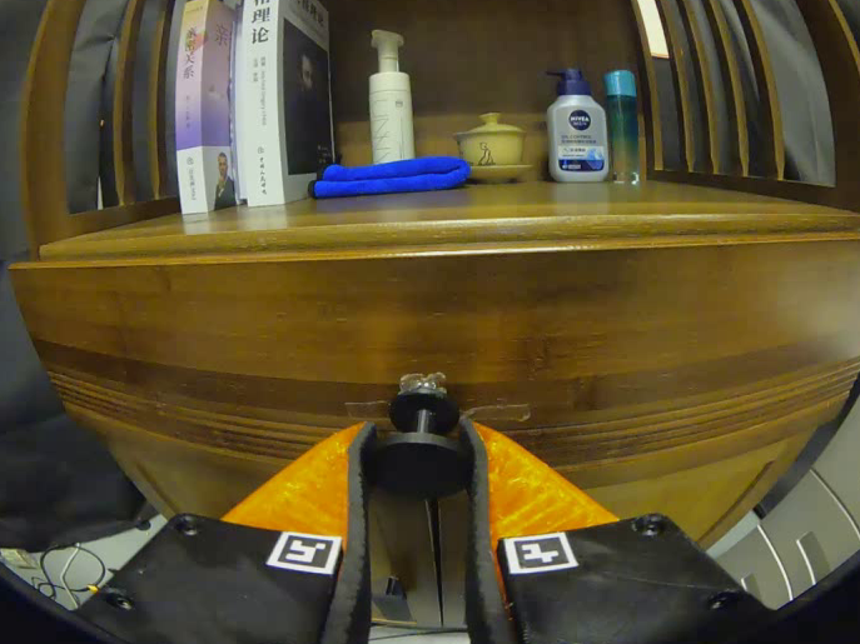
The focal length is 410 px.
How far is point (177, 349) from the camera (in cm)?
18.1
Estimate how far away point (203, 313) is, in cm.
17.4
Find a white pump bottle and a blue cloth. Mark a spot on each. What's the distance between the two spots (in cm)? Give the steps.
White pump bottle: at (386, 84), depth ≈ 37.3 cm
Blue cloth: at (419, 174), depth ≈ 34.3 cm
Gap in the image plane ≈ 12.5 cm
Depth gap = 37.3 - 34.3 = 3.0 cm
Straight-line distance = √(gap in the image plane² + depth gap²) = √(12.5² + 3.0²) = 12.9 cm
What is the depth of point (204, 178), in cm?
30.7
